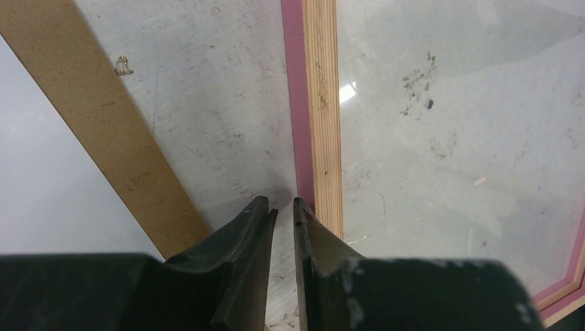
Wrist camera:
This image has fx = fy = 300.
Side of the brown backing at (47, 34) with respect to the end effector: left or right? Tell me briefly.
Left!

